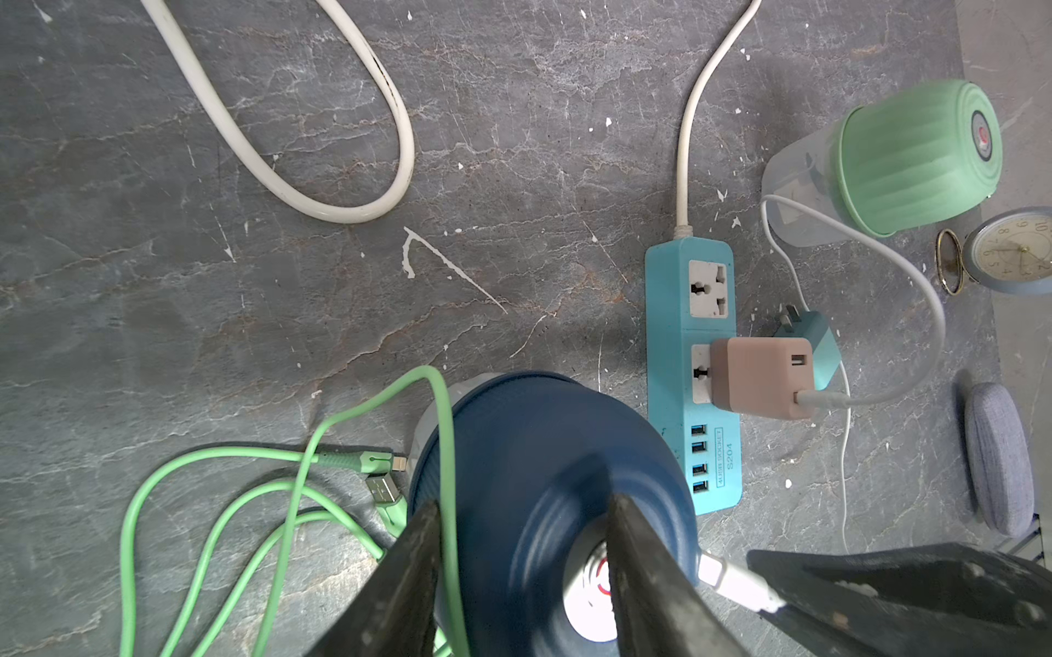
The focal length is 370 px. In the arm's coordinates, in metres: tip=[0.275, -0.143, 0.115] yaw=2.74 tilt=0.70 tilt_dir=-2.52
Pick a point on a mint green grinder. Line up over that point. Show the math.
Mint green grinder: pixel (904, 162)
Where the gripper would land: (525, 521)
Error right in the image ≈ 0.258 m
Error up in the image ≈ 0.150 m
Image right, in the arm's axes = (cos(yaw), sin(yaw)) = (cos(2.74), sin(2.74)) = (-0.920, 0.391)
Image up, in the arm's axes = (-sin(yaw), cos(yaw)) = (-0.391, -0.920)
Move = error right · image right + error up · image up = 0.258 · (-0.920, 0.391) + 0.150 · (-0.391, -0.920) = (-0.296, -0.037) m
Target = tip + move = (0.275, -0.143) + (-0.296, -0.037) = (-0.021, -0.180) m
Distance to move = √((-0.296)² + (-0.037)²) = 0.298 m
Already lined up (within 0.02 m)? 0.298 ≥ 0.02, so no
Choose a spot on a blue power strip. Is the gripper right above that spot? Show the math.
Blue power strip: pixel (692, 263)
Where the gripper would land: (525, 521)
Error right in the image ≈ 0.143 m
Error up in the image ≈ 0.093 m
Image right, in the arm's axes = (cos(yaw), sin(yaw)) = (cos(2.74), sin(2.74)) = (-0.920, 0.391)
Image up, in the arm's axes = (-sin(yaw), cos(yaw)) = (-0.391, -0.920)
Move = error right · image right + error up · image up = 0.143 · (-0.920, 0.391) + 0.093 · (-0.391, -0.920) = (-0.168, -0.030) m
Target = tip + move = (0.275, -0.143) + (-0.168, -0.030) = (0.107, -0.173) m
Distance to move = √((-0.168)² + (-0.030)²) = 0.171 m
Lined up (within 0.02 m)? 0.171 ≥ 0.02, so no
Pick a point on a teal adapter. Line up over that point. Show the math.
Teal adapter: pixel (808, 324)
Where the gripper would land: (525, 521)
Error right in the image ≈ 0.275 m
Error up in the image ≈ 0.062 m
Image right, in the arm's axes = (cos(yaw), sin(yaw)) = (cos(2.74), sin(2.74)) = (-0.920, 0.391)
Image up, in the arm's axes = (-sin(yaw), cos(yaw)) = (-0.391, -0.920)
Move = error right · image right + error up · image up = 0.275 · (-0.920, 0.391) + 0.062 · (-0.391, -0.920) = (-0.277, 0.050) m
Target = tip + move = (0.275, -0.143) + (-0.277, 0.050) = (-0.002, -0.093) m
Distance to move = √((-0.277)² + 0.050²) = 0.281 m
Already lined up (within 0.02 m)? 0.281 ≥ 0.02, so no
